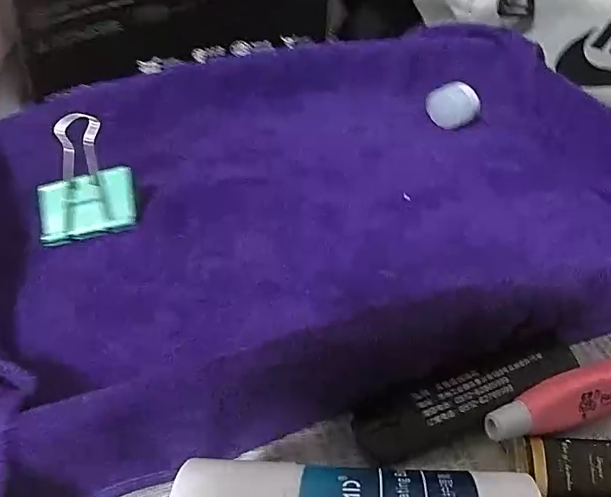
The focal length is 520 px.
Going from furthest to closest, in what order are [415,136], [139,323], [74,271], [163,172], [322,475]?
[415,136] → [163,172] → [74,271] → [139,323] → [322,475]

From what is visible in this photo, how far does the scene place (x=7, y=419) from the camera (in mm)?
112

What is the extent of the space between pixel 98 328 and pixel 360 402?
0.099 m

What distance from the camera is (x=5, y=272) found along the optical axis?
0.194m

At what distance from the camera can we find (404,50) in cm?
30.6

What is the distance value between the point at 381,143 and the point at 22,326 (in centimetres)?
19.0

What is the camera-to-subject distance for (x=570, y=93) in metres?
0.276

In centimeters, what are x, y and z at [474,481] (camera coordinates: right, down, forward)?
(3.2, 4.4, 8.9)

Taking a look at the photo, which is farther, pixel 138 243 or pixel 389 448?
pixel 138 243

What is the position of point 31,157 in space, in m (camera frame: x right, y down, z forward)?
(-0.143, -0.055, 0.248)

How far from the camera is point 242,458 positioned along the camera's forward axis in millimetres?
142

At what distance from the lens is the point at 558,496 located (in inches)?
4.76

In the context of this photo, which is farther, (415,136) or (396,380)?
(415,136)

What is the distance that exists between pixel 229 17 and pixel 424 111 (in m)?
0.147

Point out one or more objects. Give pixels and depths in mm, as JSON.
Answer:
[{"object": "green binder clip", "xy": [85, 205], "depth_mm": 214}, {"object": "black tube", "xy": [466, 397], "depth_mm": 145}, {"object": "pink highlighter", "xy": [585, 397], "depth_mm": 139}, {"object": "purple towel", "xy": [279, 256], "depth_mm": 202}]

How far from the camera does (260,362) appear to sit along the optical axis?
12.7 cm

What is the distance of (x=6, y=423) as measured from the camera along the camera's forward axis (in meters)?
0.111

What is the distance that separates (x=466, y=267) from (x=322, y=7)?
244mm
